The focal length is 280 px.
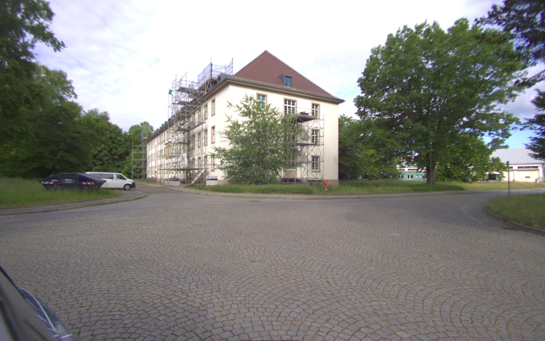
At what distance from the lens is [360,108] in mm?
35349

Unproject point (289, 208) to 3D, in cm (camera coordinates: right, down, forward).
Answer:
(96, 172, 1302)

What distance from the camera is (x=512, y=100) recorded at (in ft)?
97.7

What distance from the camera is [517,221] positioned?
31.1ft

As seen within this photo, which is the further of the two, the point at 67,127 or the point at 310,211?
the point at 67,127

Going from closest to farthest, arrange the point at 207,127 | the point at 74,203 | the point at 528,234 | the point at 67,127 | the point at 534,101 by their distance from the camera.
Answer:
the point at 528,234 → the point at 74,203 → the point at 534,101 → the point at 207,127 → the point at 67,127

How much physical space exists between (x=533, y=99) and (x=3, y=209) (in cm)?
3353

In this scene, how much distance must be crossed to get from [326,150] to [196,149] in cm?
1933

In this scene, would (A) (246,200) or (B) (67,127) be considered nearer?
(A) (246,200)

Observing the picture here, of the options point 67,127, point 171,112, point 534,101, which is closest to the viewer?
point 534,101

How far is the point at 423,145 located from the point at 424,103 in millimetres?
5261

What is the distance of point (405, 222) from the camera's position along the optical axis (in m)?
9.36

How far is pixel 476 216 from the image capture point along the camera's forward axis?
11.3 m

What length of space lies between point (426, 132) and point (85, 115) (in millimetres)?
54304

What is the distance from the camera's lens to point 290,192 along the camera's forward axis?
22994mm

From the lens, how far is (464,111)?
1196 inches

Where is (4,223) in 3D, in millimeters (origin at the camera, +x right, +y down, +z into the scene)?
(-8063, 1596, 8641)

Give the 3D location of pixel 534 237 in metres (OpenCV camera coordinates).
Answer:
(6.78, 1.67, 7.23)

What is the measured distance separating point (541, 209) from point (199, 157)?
3677cm

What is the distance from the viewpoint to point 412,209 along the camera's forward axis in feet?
42.5

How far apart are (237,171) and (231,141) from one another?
5.76m

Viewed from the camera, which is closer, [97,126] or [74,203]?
[74,203]

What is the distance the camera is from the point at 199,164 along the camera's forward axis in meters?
42.0
